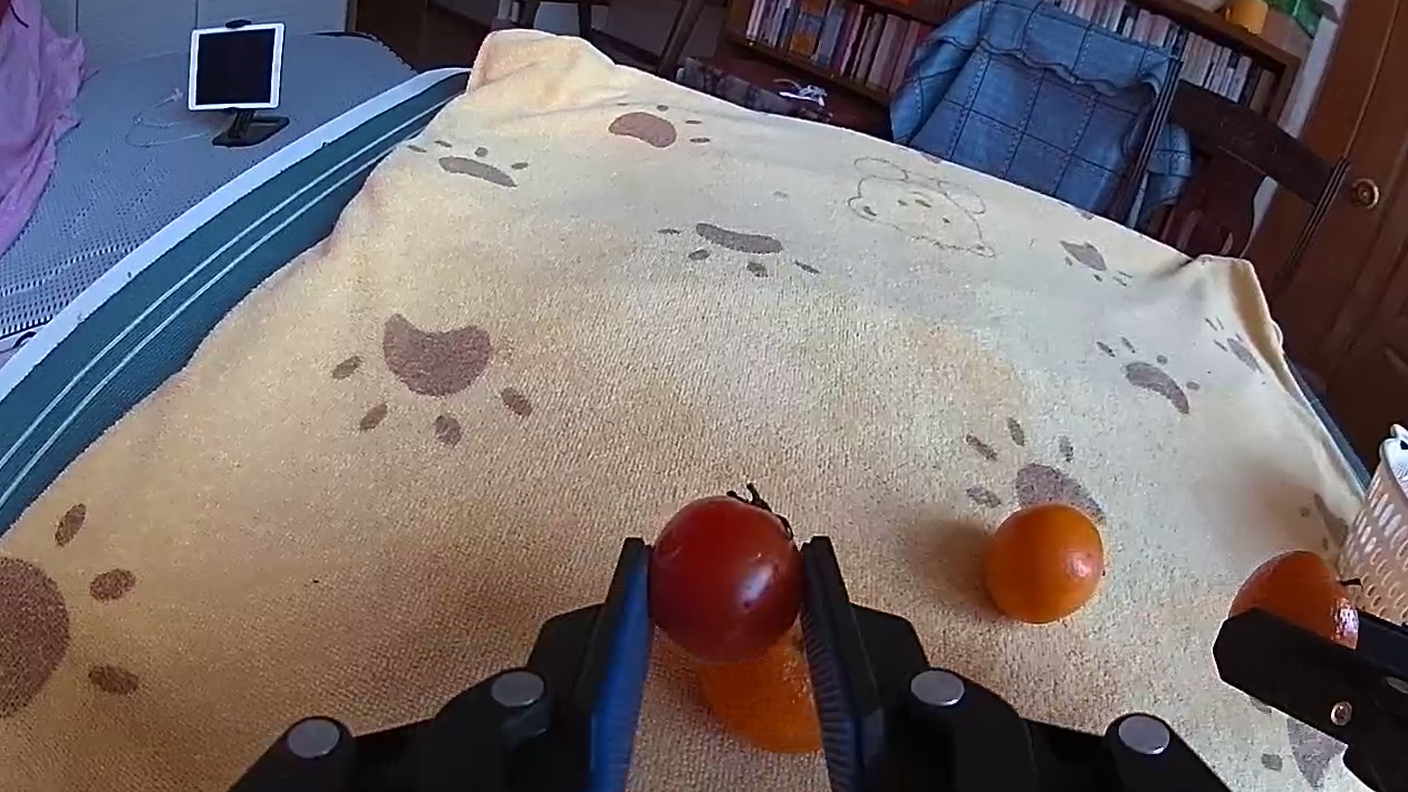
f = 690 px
**In the camera view, does sliding the orange near <1045, 554> toward the red tomato near <723, 590> mean moving it left or right?**
Left

**If I'm facing the camera, should I look to my left or right of the red tomato near <723, 590> to find the orange near <1045, 554>?**
Left

**Suppose scene points in front of the lens get negative z values. Which object's z is the maximum of the two, the bookshelf near <859, 66> or the red tomato near <723, 590>?**
The red tomato

**Which would a tape measure from the camera show a smaller reading for, the red tomato near <723, 590> or the bookshelf near <859, 66>?**
The red tomato

